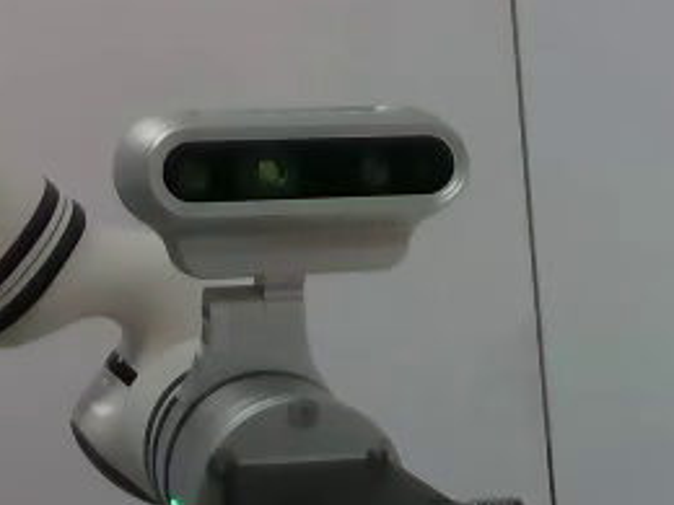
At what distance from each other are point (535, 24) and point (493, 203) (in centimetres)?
9.2

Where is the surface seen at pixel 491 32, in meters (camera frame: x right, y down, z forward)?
(0.078, -0.110, 0.797)

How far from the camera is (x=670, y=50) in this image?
0.81 metres

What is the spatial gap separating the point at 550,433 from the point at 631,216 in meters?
0.12

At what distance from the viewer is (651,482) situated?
0.83 metres

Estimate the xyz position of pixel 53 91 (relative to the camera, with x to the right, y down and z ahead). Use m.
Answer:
(-0.139, -0.079, 0.788)

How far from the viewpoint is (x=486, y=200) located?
0.81m

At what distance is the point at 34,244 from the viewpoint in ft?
1.83

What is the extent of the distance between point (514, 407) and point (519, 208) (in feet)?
0.34

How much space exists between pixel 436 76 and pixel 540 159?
0.223 feet

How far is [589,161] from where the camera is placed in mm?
808

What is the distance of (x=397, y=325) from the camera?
2.652 ft

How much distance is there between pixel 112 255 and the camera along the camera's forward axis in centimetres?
57.9

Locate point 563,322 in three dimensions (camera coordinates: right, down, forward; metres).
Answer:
(0.118, 0.036, 0.814)

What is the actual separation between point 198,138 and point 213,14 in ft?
1.11

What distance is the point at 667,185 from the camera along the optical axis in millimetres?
814

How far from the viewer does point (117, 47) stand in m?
0.79
